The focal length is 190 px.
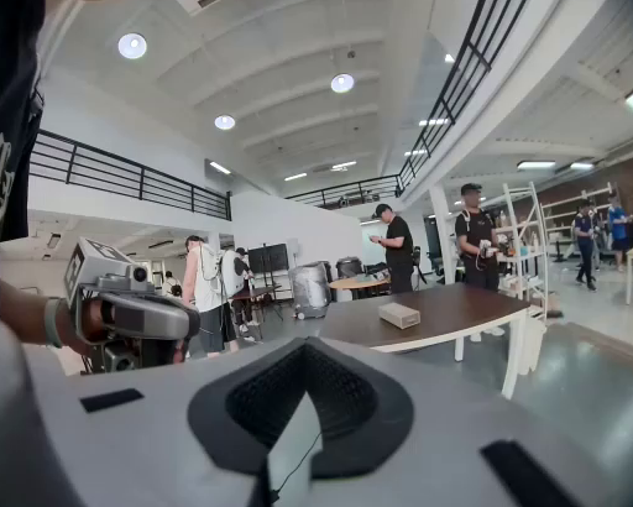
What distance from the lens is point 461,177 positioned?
12.477 ft

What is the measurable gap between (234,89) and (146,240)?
5.185m

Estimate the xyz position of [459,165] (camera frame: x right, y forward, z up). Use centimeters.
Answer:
(240.3, 254.1, 145.5)

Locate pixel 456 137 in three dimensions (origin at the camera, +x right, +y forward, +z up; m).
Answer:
(2.127, 2.174, 1.711)

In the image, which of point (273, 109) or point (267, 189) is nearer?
point (273, 109)

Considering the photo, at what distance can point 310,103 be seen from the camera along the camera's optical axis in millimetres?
4863

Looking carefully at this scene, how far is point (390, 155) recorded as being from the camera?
690.9 centimetres

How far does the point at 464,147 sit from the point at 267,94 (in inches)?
202.52

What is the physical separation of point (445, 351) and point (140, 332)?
7.566 ft

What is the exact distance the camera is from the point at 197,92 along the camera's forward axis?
11.560 ft

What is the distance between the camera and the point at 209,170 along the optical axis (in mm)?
6388

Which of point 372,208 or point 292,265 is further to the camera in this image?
point 372,208

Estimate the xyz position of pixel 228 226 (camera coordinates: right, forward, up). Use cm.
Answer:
(-277.1, 547.3, 83.4)

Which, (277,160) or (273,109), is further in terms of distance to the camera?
(277,160)

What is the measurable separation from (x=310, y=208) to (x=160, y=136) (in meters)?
4.454

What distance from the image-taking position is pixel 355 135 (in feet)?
21.451

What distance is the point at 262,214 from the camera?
5.360 metres

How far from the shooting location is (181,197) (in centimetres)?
399.6

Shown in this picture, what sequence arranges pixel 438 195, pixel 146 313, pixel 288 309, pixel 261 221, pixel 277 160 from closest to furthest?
pixel 146 313
pixel 438 195
pixel 288 309
pixel 261 221
pixel 277 160

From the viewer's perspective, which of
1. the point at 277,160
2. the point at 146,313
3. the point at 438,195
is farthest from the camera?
the point at 277,160

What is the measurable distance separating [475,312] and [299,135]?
23.979 ft

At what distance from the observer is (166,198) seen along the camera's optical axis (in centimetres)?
353.7

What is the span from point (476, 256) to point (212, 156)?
6.933 meters
